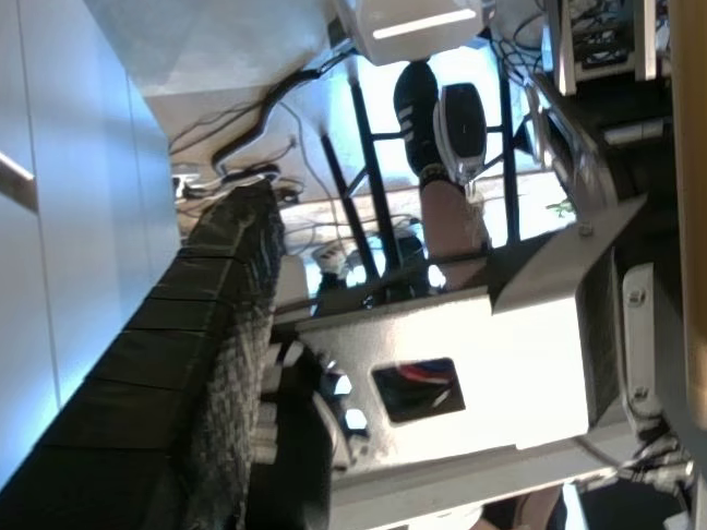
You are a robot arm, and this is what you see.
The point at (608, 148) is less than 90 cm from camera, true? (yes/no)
Yes.
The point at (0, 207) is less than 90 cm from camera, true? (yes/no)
Yes.
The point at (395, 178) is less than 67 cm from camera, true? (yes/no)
No.
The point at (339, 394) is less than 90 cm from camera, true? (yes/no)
Yes.
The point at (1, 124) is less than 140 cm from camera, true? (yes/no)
Yes.
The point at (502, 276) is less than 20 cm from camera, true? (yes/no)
No.
